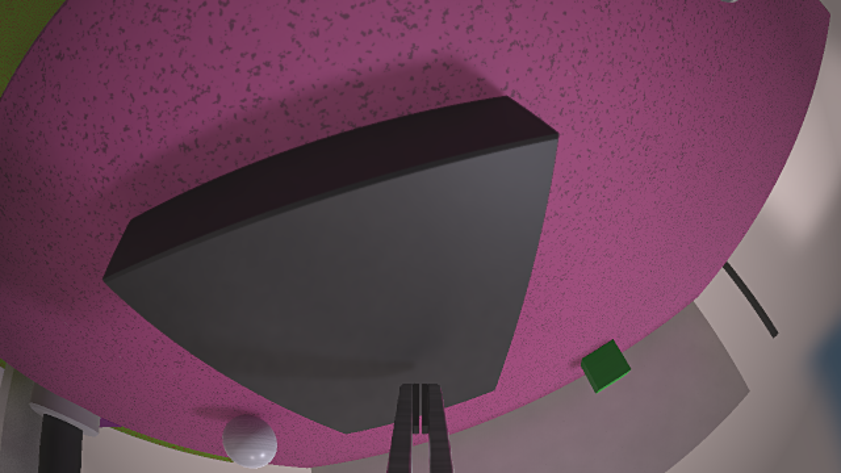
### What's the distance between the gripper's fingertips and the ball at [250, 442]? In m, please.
Roughly 0.147 meters.

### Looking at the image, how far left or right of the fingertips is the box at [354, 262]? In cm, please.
Left: 1.4 centimeters.

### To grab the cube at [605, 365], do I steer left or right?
Right.

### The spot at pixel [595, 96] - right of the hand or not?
Yes.

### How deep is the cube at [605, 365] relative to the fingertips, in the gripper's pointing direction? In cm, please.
Roughly 12.0 centimeters.

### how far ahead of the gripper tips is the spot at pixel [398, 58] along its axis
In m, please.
Roughly 0.010 meters.

